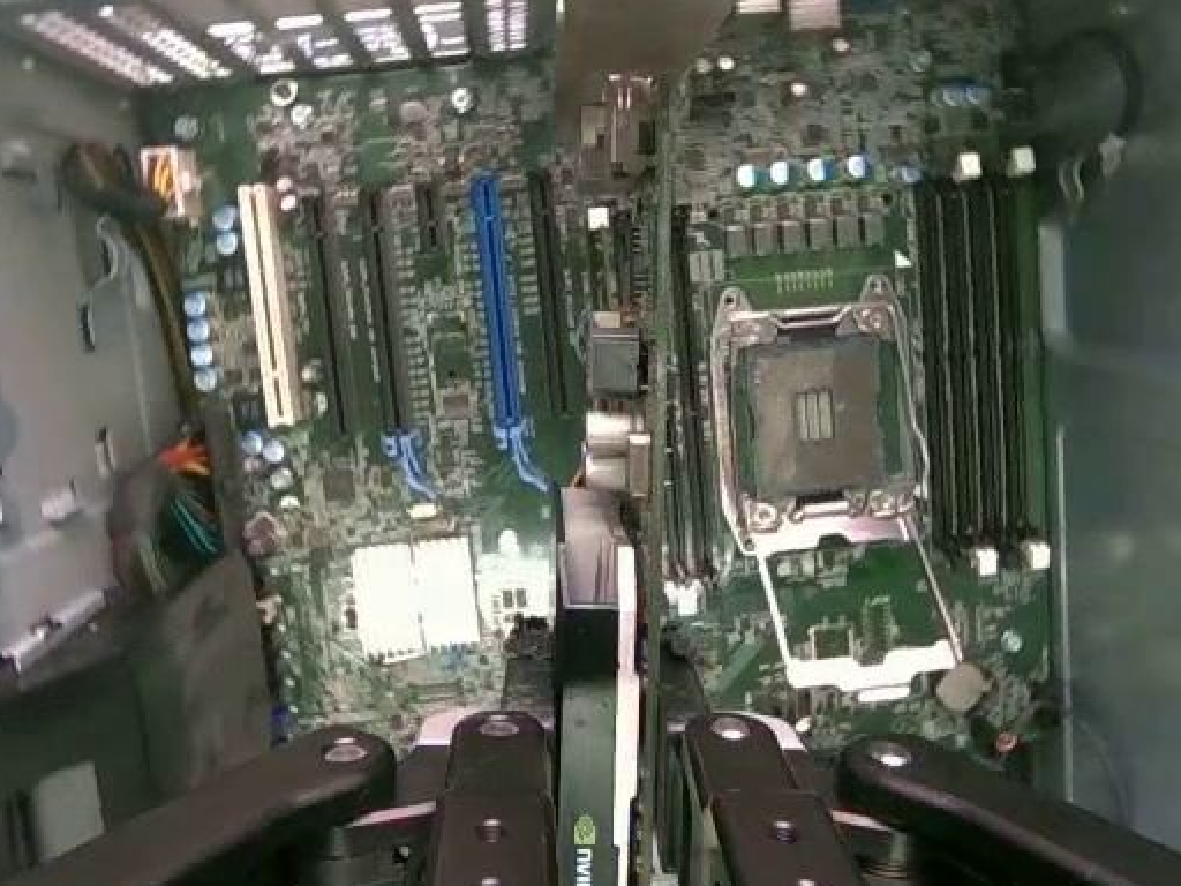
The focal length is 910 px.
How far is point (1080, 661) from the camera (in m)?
0.345
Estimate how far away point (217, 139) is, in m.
0.329
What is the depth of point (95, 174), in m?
0.268
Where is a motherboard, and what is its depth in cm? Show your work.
Position in the image: (414, 284)
Opposite edges: (219, 489), (1037, 333)
Size in pixels = sqrt((1037 - 219)^2 + (489 - 333)^2) = 833 px
True size ≈ 31.3 cm
Distance = focal length * true size / size in pixels = 910 * 31.3 / 833 = 34.2 cm
